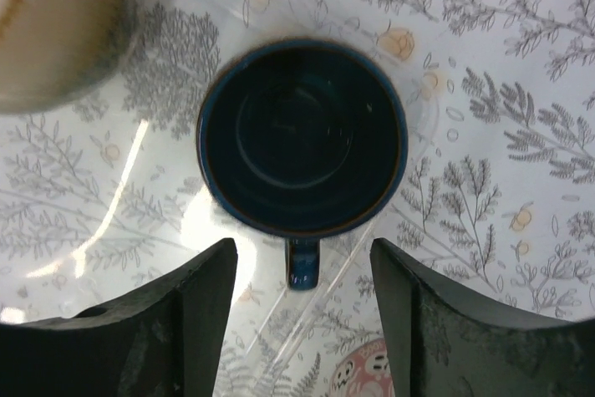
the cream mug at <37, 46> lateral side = Left.
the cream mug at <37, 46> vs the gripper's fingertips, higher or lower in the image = Higher.
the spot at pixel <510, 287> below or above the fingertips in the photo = Below.
